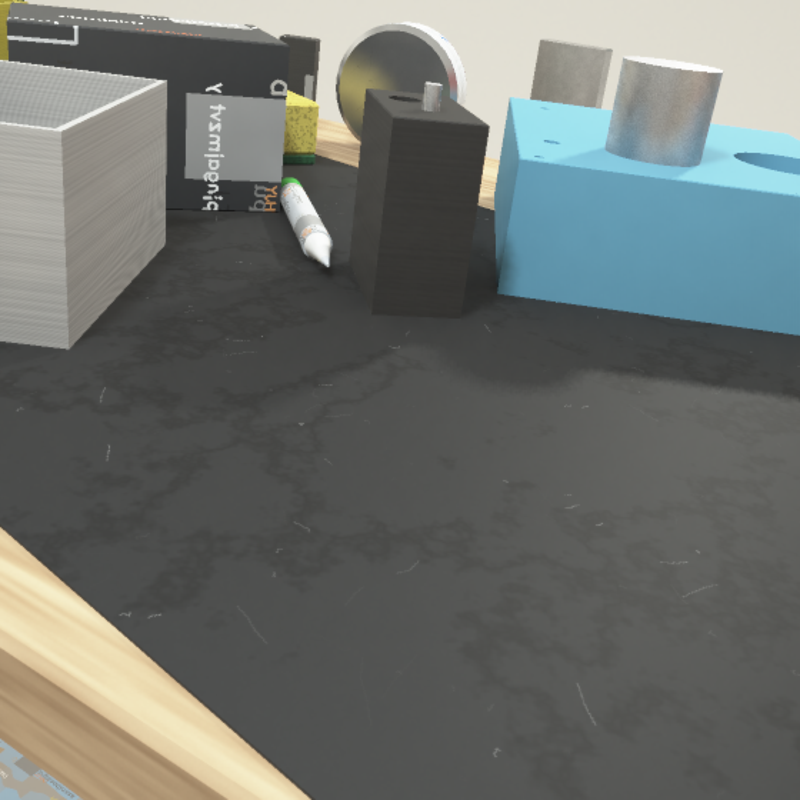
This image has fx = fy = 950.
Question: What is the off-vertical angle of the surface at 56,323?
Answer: 0 degrees

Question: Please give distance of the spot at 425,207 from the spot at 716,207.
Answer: 5 in

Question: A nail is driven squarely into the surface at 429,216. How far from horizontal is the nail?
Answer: 0 degrees

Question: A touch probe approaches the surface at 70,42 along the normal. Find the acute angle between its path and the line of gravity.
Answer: 90 degrees

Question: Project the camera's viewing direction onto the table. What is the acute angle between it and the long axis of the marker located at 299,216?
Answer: 16 degrees

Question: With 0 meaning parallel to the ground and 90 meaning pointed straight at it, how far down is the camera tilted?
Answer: 25 degrees

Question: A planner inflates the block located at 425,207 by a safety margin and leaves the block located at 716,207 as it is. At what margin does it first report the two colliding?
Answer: 1 in

